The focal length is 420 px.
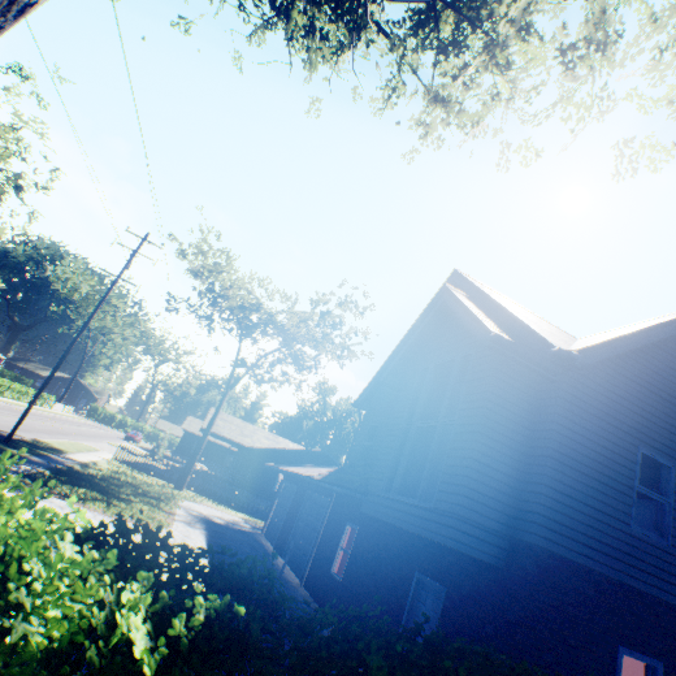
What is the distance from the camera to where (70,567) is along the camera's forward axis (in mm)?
2349

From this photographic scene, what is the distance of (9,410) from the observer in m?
35.8

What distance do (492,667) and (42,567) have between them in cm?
357

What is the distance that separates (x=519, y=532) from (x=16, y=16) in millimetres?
8993

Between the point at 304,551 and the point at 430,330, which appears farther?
the point at 304,551

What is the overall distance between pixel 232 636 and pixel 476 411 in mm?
6503

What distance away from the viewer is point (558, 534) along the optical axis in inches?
282

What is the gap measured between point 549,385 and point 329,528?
33.6 ft

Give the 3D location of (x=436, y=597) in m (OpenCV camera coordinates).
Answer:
(2.05, 5.35, 8.69)

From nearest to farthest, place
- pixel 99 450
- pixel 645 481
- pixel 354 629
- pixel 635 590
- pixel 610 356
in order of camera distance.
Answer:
pixel 354 629 < pixel 635 590 < pixel 610 356 < pixel 645 481 < pixel 99 450

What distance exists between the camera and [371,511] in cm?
1026

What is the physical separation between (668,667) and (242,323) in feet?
105

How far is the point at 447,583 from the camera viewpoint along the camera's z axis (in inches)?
330

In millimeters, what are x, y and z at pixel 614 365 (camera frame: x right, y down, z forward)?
(5768, 575, 8530)

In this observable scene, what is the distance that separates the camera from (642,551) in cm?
766

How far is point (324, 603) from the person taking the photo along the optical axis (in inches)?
509

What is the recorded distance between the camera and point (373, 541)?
1188cm

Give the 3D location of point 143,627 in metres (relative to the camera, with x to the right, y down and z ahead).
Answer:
(-1.04, 1.55, 2.30)

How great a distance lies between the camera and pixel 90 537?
312 cm

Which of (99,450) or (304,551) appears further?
(99,450)

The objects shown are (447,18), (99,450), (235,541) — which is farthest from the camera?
(99,450)

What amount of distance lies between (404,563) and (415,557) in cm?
44

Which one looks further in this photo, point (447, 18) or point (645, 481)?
point (645, 481)
